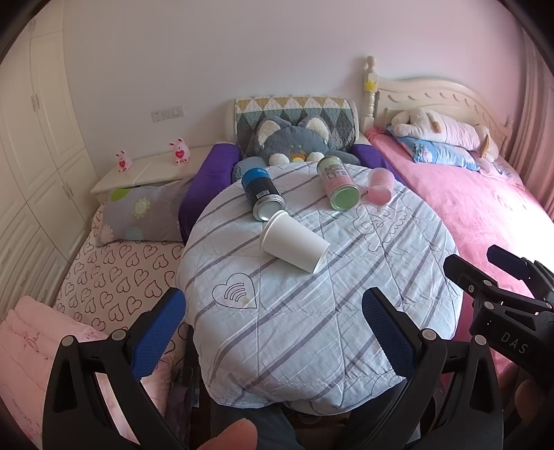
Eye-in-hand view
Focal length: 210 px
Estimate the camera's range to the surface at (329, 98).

1.040 m or so.

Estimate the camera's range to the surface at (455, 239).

0.531 m or so.

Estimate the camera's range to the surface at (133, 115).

1.132 m or so.

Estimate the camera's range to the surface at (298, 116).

1.015 m or so.

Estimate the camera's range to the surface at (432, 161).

0.888 m or so.

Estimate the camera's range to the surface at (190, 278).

0.325 m or so.

